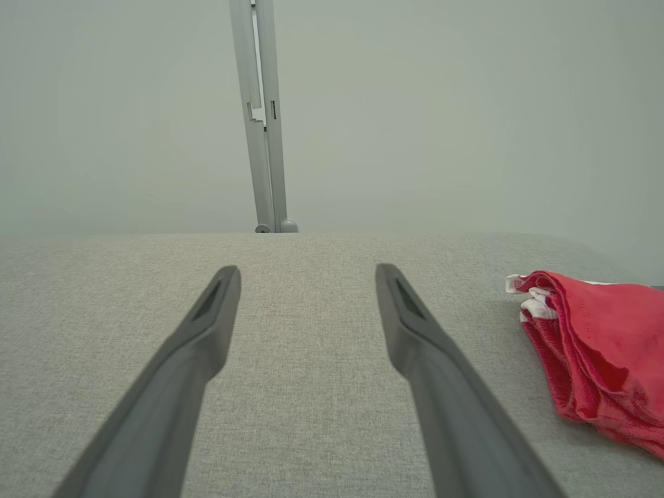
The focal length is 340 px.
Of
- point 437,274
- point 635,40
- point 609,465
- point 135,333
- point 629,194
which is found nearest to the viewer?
point 609,465

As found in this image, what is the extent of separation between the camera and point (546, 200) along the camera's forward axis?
0.763m

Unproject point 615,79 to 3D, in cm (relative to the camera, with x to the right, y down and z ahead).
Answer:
(50.8, -30.4, 64.4)

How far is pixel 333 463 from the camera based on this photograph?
0.677 ft

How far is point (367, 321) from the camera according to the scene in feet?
1.016

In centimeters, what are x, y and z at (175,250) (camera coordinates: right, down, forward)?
(-20.1, 0.3, 41.9)

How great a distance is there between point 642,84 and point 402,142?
431 millimetres

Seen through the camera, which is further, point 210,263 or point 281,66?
point 281,66

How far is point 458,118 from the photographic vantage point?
679mm

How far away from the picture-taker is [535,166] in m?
0.725

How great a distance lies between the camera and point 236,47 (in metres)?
0.604

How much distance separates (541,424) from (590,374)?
48 mm

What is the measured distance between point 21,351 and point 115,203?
22.74 inches

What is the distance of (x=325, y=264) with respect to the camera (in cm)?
39.5

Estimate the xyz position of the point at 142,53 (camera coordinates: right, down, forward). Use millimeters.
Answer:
(-358, -370, 601)

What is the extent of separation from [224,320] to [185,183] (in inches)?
28.53

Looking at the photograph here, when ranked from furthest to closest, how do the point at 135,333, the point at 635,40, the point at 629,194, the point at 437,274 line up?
the point at 629,194, the point at 635,40, the point at 437,274, the point at 135,333

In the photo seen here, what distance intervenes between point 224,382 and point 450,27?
2.180 feet

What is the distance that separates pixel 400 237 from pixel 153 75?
22.15 inches

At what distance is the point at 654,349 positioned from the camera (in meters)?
0.256

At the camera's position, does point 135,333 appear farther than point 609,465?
Yes

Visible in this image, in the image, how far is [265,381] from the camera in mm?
251
